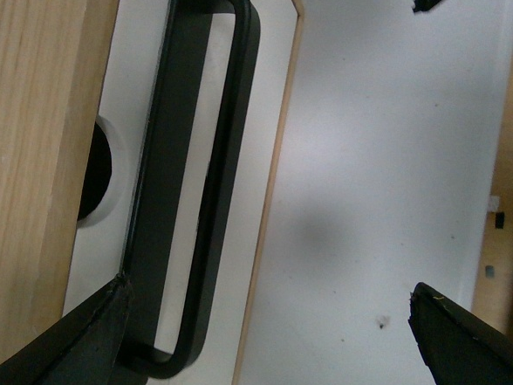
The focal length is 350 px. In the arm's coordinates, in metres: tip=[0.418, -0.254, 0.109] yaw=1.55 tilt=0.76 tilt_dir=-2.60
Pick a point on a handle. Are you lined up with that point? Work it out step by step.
Handle: pixel (217, 209)
Going straight down, the gripper lands at: (351, 256)
Gap right in the image: about -0.033 m
Gap up in the image: about 0.024 m
Image right, in the arm's axes = (cos(yaw), sin(yaw)) = (cos(1.55), sin(1.55)) = (0.021, 1.000)
Image up, in the arm's axes = (-sin(yaw), cos(yaw)) = (-1.000, 0.021)
Move = gap right * image right + gap up * image up = -0.033 * (0.021, 1.000) + 0.024 * (-1.000, 0.021) = (-0.025, -0.032) m
New position = tip + move = (0.418, -0.254) + (-0.025, -0.032) = (0.393, -0.286) m
Length of the move = sqrt((-0.025)^2 + (-0.032)^2) = 0.041 m
Lined up (within 0.02 m)? 0.041 >= 0.02, so no
